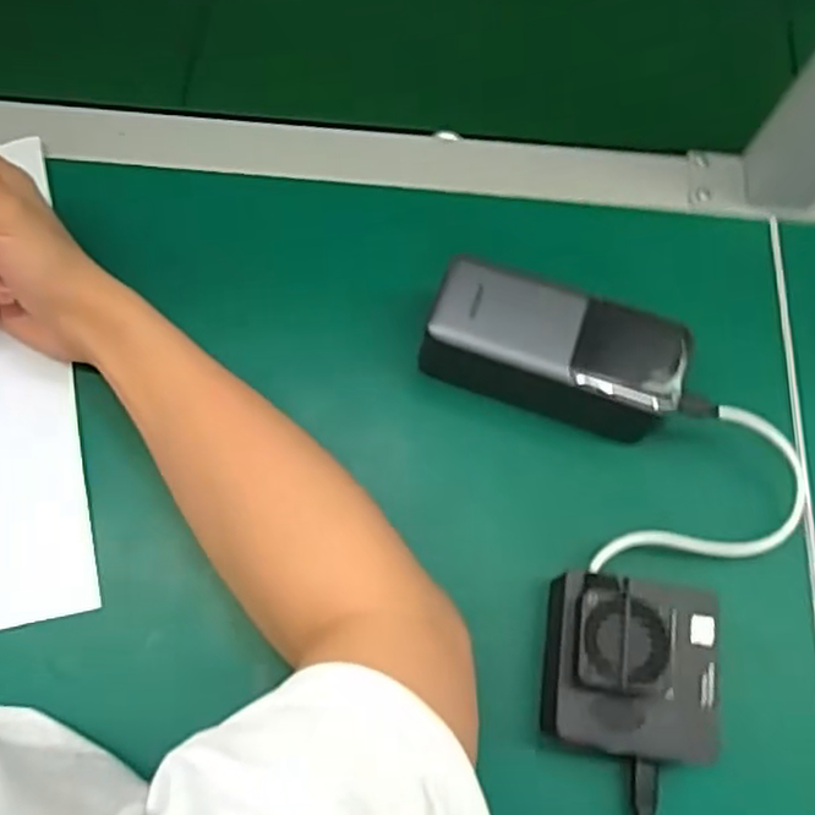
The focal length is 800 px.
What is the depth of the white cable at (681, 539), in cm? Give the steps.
Endpoints: (735, 406), (596, 573)
Physical size ~ 10.9 cm
Apparent size = sqrt((735 - 596)**2 + (573 - 406)**2) = 217 px
Distance = focal length * physical size / apparent size = 800 * 10.9 / 217 = 40.2 cm
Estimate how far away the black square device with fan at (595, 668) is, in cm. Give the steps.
Endpoints: (626, 577), (626, 757)
Physical size ~ 8.4 cm
Apparent size = 757 - 577 = 180 px
Distance = focal length * physical size / apparent size = 800 * 8.4 / 180 = 37.3 cm
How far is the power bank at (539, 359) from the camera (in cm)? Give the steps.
Endpoints: (430, 315), (685, 392)
Physical size ~ 14.4 cm
Apparent size = sqrt((685 - 430)**2 + (392 - 315)**2) = 266 px
Distance = focal length * physical size / apparent size = 800 * 14.4 / 266 = 43.3 cm
